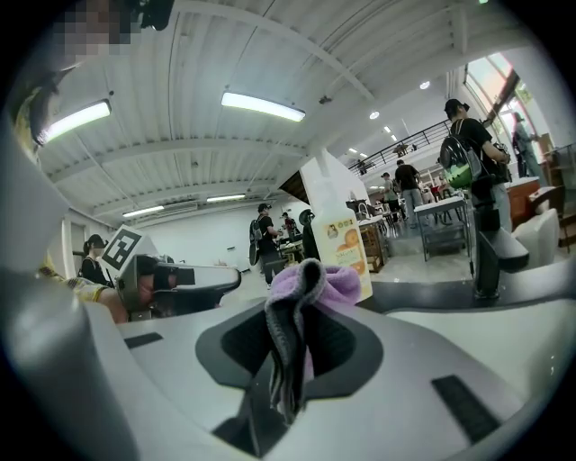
What margin of depth does the spot at (293, 127) have over the dispenser seen at (337, 225)?
=> Around 195 cm.
I want to know how far the spot at (239, 143) is from the camera.
=> Around 218 cm.
Estimate the distance between the camera and the spot at (254, 213).
=> Around 487 cm.
The spot at (263, 122) is how far from the camera?
=> Around 193 cm.
Find the depth of the spot at (220, 178).
=> Around 326 cm.
Find the depth of the spot at (320, 150).
=> Around 272 cm.
What's the depth to the spot at (279, 194)?
=> Around 516 cm.
